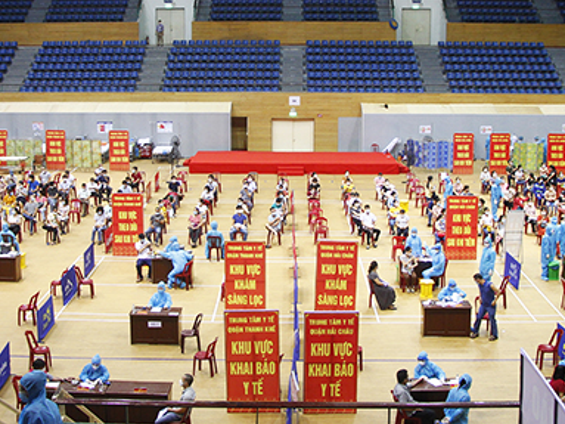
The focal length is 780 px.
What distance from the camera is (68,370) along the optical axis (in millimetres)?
15991

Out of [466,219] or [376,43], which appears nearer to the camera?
[466,219]

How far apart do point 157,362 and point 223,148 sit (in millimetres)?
26411

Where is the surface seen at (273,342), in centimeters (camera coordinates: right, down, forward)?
(-16, 228, 1379)

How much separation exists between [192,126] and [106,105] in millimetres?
4992

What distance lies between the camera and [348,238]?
1051 inches

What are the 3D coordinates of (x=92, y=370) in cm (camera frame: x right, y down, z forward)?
(-339, 281, 1399)

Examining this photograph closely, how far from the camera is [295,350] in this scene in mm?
14388

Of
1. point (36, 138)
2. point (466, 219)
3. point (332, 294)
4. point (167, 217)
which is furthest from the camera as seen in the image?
point (36, 138)

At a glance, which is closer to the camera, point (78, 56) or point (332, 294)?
point (332, 294)

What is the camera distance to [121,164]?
37353 millimetres

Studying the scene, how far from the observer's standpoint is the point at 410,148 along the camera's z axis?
39624 millimetres

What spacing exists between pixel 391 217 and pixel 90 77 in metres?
25.0

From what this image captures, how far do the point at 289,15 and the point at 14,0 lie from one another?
1795 cm

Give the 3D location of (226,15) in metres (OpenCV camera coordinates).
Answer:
(-3.57, -12.51, 49.14)

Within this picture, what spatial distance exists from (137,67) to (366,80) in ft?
43.7

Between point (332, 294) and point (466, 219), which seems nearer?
point (332, 294)

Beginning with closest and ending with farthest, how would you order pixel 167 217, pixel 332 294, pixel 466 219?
pixel 332 294, pixel 466 219, pixel 167 217

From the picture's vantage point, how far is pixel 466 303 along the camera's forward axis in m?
17.9

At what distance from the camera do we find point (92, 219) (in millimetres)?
29504

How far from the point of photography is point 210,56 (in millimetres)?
45829

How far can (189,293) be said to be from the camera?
20844mm

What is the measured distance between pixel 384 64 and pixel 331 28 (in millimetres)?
5139
